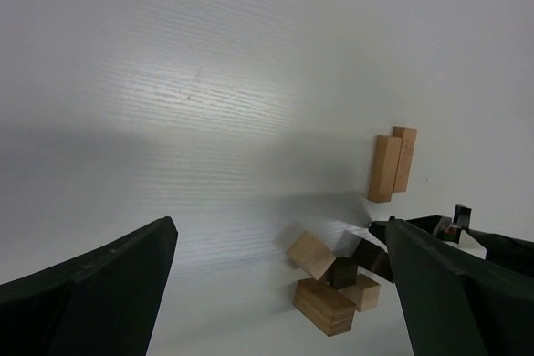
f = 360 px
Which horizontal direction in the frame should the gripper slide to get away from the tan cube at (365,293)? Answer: left
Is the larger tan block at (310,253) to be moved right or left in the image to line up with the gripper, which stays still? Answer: left
